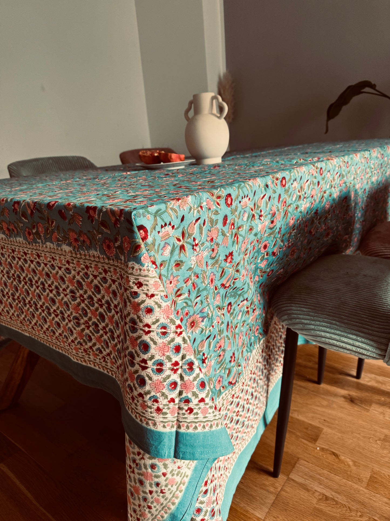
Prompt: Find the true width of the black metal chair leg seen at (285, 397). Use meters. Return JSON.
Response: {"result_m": 0.03}

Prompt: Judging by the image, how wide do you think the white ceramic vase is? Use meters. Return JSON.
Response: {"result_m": 0.13}

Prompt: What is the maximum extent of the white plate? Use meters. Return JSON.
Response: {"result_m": 0.19}

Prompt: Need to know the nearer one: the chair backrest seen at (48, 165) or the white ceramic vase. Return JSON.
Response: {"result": "white ceramic vase"}

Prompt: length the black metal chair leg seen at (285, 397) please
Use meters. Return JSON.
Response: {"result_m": 0.41}

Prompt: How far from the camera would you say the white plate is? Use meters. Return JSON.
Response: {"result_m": 1.32}

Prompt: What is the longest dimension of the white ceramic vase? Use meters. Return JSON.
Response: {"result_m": 0.22}

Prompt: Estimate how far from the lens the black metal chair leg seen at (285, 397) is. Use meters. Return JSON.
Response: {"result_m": 1.13}

